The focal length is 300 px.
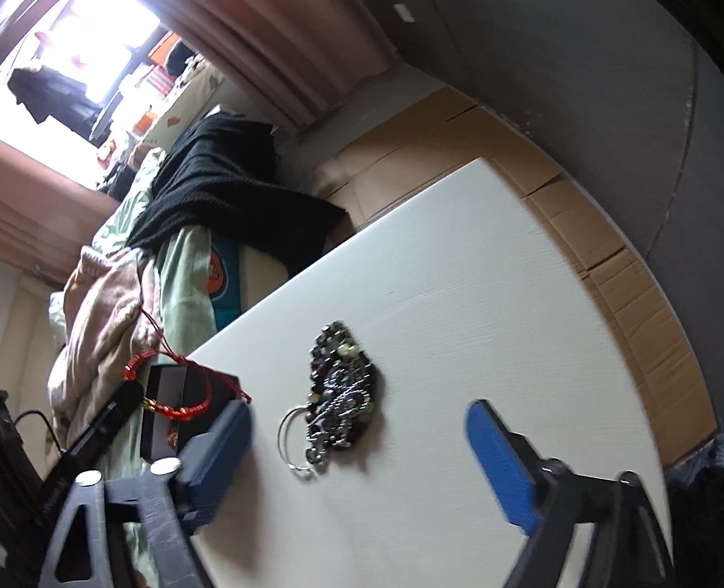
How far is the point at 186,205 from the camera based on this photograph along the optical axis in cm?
58.7

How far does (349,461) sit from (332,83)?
1.530 meters

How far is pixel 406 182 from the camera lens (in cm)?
88.9

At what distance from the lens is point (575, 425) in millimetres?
120

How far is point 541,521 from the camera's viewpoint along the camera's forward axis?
1.92 inches

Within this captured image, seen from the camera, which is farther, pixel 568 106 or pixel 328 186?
pixel 328 186

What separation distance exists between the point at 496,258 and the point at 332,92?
1.459 m

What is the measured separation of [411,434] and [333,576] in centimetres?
12.9

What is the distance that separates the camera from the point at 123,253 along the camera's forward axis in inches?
21.39

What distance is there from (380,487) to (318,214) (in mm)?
821

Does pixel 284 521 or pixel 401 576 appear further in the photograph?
pixel 284 521

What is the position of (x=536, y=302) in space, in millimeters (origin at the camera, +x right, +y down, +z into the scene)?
(102, 3, 158)

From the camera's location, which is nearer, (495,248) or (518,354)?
(518,354)

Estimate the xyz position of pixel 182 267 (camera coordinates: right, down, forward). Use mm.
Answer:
(-342, -58, 510)

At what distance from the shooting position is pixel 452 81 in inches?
36.41

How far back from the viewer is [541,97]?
502 mm

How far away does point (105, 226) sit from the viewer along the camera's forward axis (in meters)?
0.949

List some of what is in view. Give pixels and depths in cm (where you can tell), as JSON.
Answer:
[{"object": "red bracelet", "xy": [174, 377]}, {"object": "black box", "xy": [169, 402], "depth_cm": 28.8}, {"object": "silver hoop", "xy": [293, 441]}]
